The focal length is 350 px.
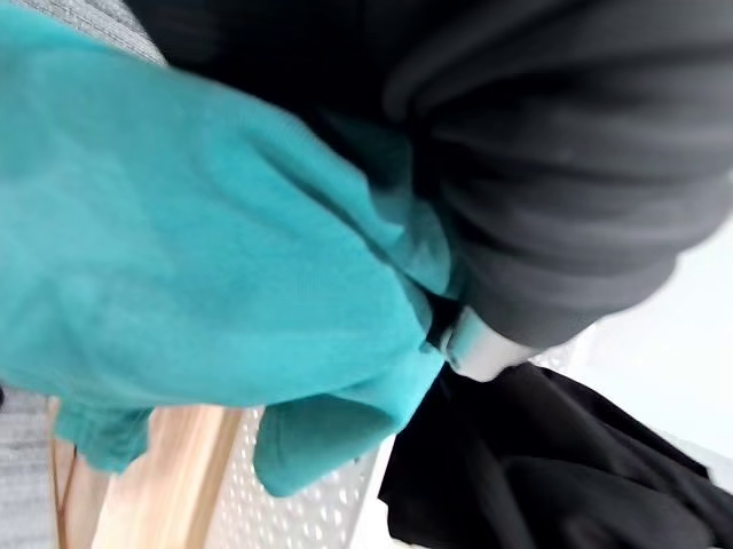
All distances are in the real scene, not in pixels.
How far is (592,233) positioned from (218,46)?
9.0 centimetres

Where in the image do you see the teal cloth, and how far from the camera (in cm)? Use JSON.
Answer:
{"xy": [194, 264], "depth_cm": 7.7}

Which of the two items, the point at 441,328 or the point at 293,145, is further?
the point at 441,328

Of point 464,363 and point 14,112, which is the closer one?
point 14,112

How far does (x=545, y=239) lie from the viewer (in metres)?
0.07

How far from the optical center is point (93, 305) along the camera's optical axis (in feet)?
0.24

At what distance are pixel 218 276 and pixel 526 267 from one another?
6.6 centimetres

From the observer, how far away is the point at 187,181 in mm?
70

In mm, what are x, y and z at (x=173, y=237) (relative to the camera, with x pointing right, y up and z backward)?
(-45, 11, -77)

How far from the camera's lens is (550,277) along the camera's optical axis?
0.236 feet

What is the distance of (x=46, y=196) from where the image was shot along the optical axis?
65 mm

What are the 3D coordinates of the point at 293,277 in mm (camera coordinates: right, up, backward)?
(-18, 2, -76)

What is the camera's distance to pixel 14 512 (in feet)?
2.20

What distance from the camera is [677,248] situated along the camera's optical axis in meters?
0.07

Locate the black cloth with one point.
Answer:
(551, 469)

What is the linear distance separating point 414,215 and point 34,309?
86 millimetres

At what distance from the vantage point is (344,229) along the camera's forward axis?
73 mm

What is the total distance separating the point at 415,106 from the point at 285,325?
5.3 cm
